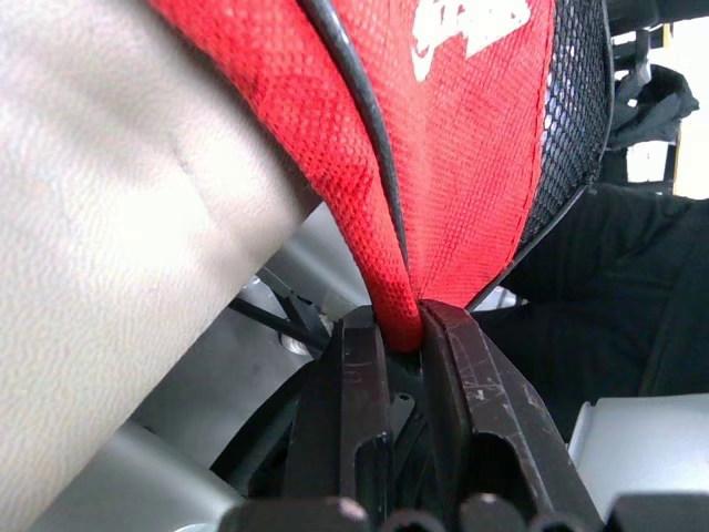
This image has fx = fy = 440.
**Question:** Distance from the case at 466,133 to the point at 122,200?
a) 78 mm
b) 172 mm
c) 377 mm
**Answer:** a)

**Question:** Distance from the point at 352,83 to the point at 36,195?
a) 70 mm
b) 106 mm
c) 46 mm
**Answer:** c)

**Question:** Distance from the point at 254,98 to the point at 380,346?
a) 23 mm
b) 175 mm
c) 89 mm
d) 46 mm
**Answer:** d)

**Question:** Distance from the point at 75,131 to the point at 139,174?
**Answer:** 10 mm

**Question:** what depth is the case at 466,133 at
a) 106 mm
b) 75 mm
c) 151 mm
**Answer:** a)

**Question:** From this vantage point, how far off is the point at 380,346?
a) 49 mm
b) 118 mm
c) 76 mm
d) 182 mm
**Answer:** c)

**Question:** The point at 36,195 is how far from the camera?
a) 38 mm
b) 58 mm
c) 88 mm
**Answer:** b)

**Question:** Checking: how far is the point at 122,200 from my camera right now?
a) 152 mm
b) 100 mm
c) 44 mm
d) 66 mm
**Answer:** d)

